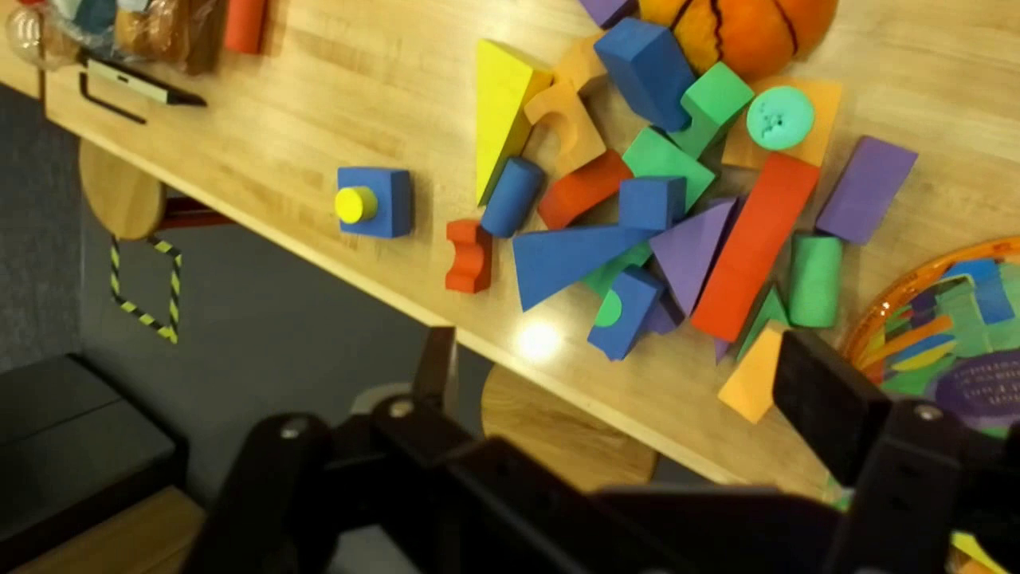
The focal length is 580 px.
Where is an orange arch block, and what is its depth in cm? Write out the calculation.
Pixel: (468, 276)
Endpoints: (468, 292), (469, 219)
Size in pixels = sqrt((469 - 468)^2 + (292 - 219)^2) = 73 px
Real size ≈ 8.0 cm
Depth = focal length * real size / size in pixels = 580 * 8.0 / 73 = 63.6 cm
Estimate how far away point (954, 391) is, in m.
0.378
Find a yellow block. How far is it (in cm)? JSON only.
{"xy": [515, 78], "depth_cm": 55.0}
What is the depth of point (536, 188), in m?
0.585
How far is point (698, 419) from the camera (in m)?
0.583
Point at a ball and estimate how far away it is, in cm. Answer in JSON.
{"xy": [745, 33], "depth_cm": 41.0}
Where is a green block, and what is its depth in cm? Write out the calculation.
Pixel: (717, 98)
Endpoints: (676, 144), (739, 77)
Size in pixels = sqrt((739 - 676)^2 + (144 - 77)^2) = 92 px
Real size ≈ 7.4 cm
Depth = focal length * real size / size in pixels = 580 * 7.4 / 92 = 46.7 cm
